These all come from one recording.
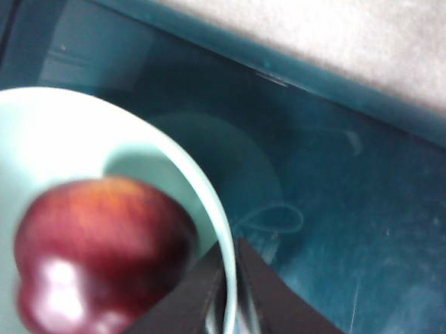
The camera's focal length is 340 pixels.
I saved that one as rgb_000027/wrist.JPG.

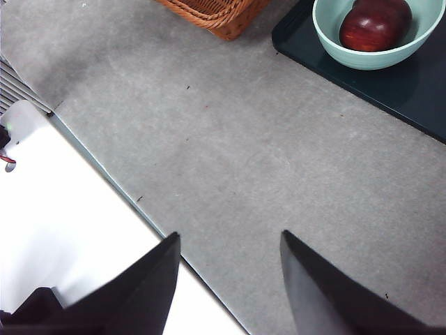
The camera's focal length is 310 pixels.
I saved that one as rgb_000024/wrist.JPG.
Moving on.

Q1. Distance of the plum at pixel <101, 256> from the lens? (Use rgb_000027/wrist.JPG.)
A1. 11.5 cm

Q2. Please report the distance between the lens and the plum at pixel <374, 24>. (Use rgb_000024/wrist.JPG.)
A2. 30.8 cm

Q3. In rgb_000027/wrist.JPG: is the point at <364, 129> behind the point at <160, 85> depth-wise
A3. Nope

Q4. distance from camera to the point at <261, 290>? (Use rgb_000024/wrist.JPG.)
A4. 30.1 cm

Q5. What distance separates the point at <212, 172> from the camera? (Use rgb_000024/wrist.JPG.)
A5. 36.2 cm

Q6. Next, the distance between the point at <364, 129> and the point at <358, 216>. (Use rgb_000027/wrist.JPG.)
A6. 3.5 cm

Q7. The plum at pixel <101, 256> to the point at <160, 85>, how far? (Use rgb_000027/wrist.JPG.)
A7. 7.9 cm

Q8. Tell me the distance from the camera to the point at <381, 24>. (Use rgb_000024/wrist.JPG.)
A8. 30.6 cm

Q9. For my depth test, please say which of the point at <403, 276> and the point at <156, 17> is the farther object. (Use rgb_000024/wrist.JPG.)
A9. The point at <156, 17>

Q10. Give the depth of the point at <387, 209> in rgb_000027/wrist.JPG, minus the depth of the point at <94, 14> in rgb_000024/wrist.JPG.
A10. -40.3 cm

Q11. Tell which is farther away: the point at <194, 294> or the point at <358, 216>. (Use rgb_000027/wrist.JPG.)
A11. The point at <358, 216>

